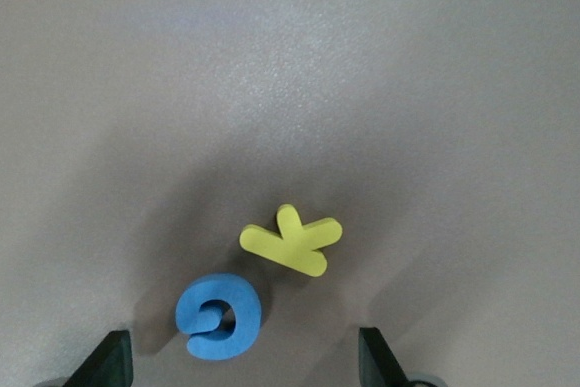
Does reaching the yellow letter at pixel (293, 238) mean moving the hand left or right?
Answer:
Right, as far as I can tell.
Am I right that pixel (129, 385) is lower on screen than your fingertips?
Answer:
Yes.
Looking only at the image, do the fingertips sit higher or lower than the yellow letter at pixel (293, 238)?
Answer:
The fingertips are lower in the image.
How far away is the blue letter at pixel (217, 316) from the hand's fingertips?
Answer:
Estimated at 2.6cm.
